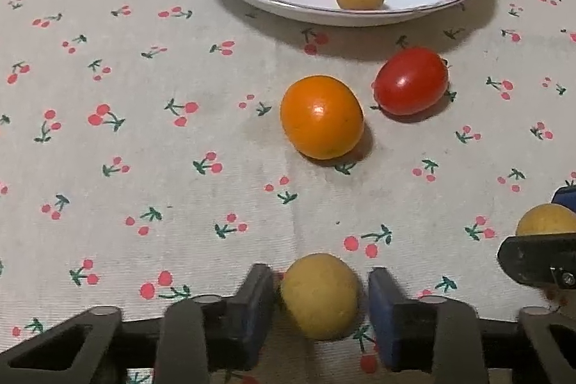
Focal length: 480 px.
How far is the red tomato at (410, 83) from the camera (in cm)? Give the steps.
Real size ≈ 2.8 cm
Endpoints: (396, 54), (424, 109)
Apparent size = sqrt((424 - 396)^2 + (109 - 54)^2) = 62 px
Distance = focal length * real size / apparent size = 480 * 2.8 / 62 = 21.7 cm
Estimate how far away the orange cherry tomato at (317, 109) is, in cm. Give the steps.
Real size ≈ 3.5 cm
Endpoints: (302, 78), (340, 156)
Apparent size = sqrt((340 - 302)^2 + (156 - 78)^2) = 87 px
Distance = focal length * real size / apparent size = 480 * 3.5 / 87 = 19.3 cm
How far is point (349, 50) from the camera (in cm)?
24.4
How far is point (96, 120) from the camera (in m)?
0.21
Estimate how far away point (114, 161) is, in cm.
19.7
